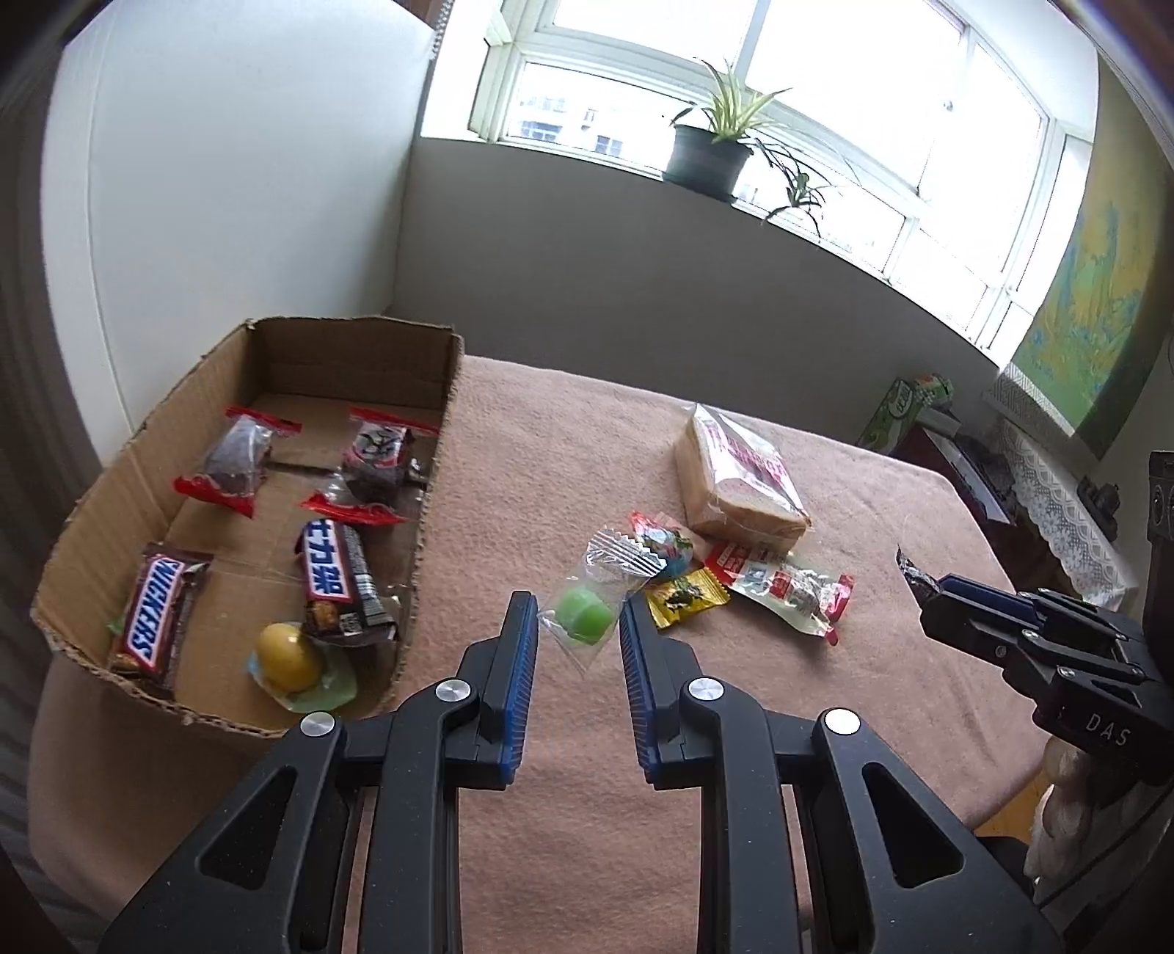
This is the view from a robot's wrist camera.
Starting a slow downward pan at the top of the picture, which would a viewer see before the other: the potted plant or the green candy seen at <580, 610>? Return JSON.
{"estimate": "the potted plant"}

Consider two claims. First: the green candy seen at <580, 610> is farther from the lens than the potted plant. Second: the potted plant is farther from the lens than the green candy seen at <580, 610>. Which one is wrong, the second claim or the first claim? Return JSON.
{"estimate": "the first claim"}

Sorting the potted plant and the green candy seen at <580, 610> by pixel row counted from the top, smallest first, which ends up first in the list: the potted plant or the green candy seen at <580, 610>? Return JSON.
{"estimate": "the potted plant"}

